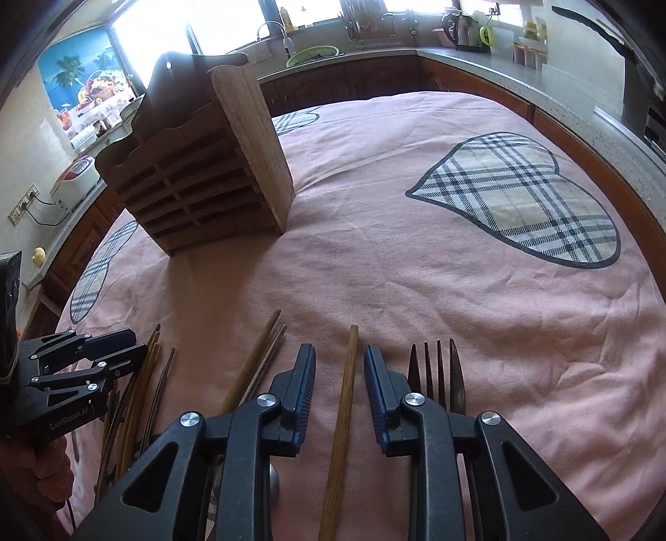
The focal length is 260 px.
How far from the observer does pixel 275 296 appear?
163 millimetres

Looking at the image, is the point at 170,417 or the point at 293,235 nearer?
the point at 170,417

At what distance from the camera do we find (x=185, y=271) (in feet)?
0.667

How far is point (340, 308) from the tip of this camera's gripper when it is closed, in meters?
0.029

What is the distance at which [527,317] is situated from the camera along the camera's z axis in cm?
11.2

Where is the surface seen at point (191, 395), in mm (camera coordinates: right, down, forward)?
(-94, 70, 133)

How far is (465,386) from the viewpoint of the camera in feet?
0.341

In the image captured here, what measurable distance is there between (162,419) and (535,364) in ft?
0.747

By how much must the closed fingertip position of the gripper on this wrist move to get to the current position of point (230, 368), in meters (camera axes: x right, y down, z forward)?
(-0.066, 0.013, 0.010)

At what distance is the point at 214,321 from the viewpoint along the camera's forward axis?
163mm

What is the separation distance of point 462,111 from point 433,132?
0.361 feet

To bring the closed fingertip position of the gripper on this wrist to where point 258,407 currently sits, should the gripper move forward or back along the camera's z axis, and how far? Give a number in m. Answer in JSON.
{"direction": "back", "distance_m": 0.057}

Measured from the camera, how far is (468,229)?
6.24 inches

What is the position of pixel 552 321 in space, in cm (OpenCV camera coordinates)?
(12.0, 2.0, 10.5)

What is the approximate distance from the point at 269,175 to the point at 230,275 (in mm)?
83

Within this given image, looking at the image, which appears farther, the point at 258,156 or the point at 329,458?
the point at 258,156

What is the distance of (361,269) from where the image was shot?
0.524 feet

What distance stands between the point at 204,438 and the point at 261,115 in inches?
8.13

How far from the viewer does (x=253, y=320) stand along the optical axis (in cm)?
15.6

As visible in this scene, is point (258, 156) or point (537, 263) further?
point (258, 156)

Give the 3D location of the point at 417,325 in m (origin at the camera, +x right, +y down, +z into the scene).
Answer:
(0.042, 0.021, 0.130)

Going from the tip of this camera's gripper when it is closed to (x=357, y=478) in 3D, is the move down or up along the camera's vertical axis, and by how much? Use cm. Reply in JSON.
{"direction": "down", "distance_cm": 5.1}

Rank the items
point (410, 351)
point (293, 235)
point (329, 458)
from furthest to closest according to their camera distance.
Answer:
point (293, 235)
point (410, 351)
point (329, 458)

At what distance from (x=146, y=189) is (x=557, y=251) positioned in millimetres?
319

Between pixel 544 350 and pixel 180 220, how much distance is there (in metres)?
0.282

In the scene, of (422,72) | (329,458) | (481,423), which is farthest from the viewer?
(422,72)

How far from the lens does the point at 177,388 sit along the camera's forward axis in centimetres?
13.8
